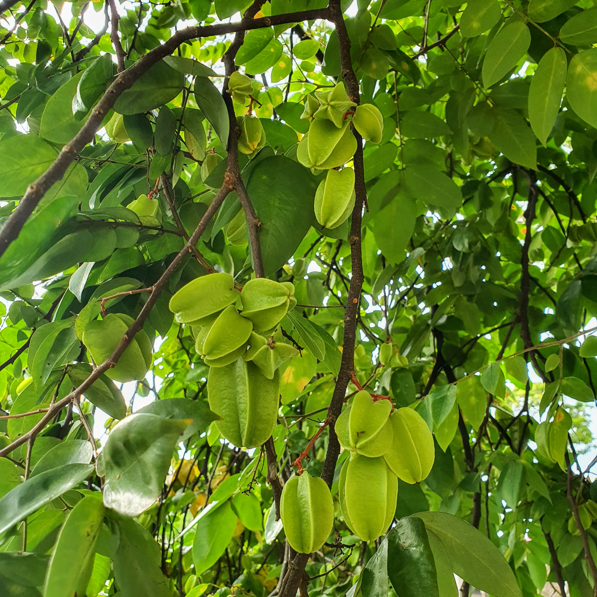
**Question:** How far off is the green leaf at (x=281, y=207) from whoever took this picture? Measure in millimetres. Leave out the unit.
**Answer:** 834

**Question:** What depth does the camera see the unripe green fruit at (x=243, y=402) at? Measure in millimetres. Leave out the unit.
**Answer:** 680

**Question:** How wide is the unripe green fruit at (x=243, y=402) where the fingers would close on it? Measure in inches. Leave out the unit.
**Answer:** 2.4

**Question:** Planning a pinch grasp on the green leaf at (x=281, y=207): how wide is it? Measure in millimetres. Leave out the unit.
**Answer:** 65

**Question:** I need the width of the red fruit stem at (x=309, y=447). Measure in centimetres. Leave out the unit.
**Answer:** 0.4

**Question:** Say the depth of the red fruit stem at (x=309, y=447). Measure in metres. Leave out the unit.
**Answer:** 0.715

